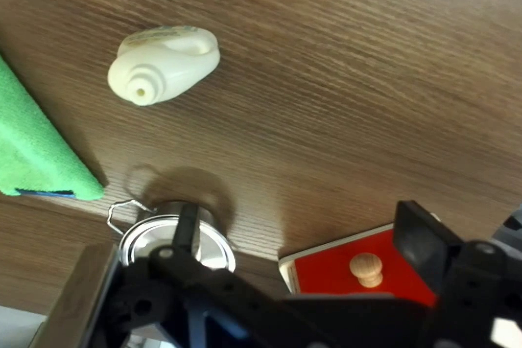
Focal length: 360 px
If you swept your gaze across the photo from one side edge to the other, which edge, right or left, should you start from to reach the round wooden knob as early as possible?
right
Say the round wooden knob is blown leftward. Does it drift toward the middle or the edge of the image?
the middle
